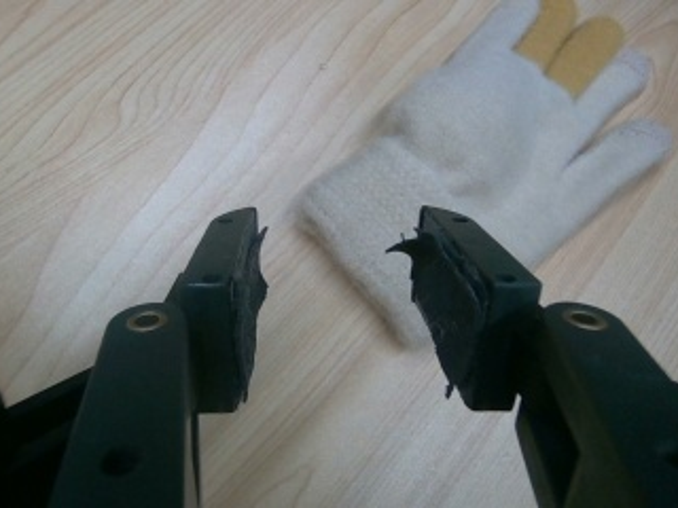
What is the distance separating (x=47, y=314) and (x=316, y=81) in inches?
5.88

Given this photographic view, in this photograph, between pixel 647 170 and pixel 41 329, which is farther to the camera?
pixel 647 170

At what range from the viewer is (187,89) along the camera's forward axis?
0.654 feet

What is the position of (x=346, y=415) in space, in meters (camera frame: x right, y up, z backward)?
(0.002, -0.057, -0.161)

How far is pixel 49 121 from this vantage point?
0.598ft

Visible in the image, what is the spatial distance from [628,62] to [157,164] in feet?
0.749

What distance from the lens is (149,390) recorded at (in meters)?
0.059

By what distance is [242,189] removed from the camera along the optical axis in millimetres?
186

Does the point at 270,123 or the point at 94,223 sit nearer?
the point at 94,223

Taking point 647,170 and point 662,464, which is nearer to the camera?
point 662,464

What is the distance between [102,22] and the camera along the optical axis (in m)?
0.206

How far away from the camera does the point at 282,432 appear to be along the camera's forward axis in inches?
6.09

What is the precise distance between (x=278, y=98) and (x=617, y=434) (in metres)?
0.186

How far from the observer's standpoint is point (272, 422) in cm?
15.5

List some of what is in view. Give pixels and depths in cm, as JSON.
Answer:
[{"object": "cream glove", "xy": [505, 136], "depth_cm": 18.7}]

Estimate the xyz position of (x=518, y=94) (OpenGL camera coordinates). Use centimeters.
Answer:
(7.5, 6.7, -19.7)

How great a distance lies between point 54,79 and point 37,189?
0.055 m

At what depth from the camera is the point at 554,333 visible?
0.073 m
